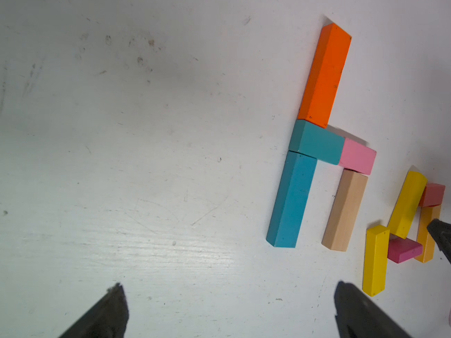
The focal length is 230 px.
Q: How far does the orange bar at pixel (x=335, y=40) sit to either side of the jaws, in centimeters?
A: 9.5 cm to the right
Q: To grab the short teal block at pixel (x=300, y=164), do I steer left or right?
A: right
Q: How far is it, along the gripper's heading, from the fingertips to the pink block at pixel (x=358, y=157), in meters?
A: 0.176 m
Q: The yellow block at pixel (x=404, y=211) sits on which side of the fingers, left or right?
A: right
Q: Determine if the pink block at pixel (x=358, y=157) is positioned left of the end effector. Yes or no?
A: no
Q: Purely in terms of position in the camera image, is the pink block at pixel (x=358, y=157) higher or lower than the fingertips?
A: higher
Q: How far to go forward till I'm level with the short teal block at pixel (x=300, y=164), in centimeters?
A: 14.1 cm
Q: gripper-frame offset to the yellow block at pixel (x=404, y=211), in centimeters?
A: 23.8 cm to the right / 11.5 cm down / 20.2 cm forward
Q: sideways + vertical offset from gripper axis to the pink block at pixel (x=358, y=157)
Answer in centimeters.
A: 13.9 cm to the right / 2.5 cm down
